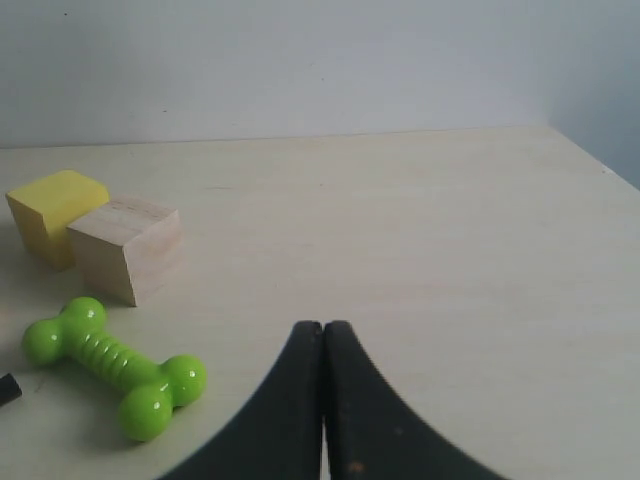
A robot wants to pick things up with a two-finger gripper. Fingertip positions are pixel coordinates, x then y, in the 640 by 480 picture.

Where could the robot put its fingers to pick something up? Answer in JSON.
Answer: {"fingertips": [[87, 395], [144, 350]]}

